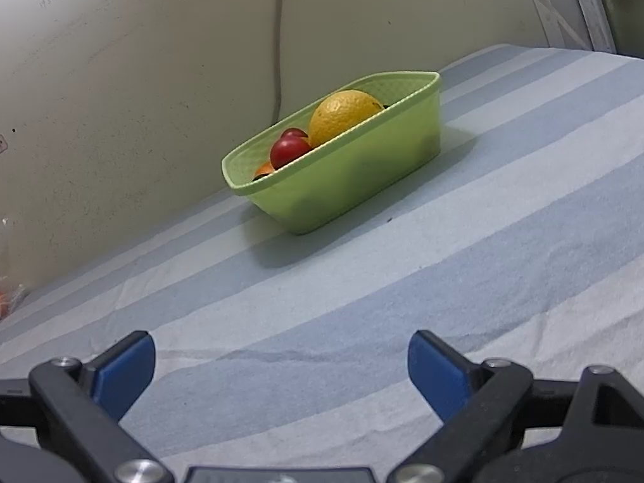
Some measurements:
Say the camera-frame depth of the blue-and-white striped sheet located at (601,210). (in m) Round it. Roughly 0.19 meters from the viewpoint.
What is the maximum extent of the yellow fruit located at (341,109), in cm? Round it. Around 5 centimeters long.
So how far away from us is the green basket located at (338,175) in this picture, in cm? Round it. It's 31 centimeters away.
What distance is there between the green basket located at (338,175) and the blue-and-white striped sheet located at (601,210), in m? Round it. It comes to 0.17 meters.
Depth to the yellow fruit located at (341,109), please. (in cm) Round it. The camera is 32 centimeters from the yellow fruit located at (341,109).
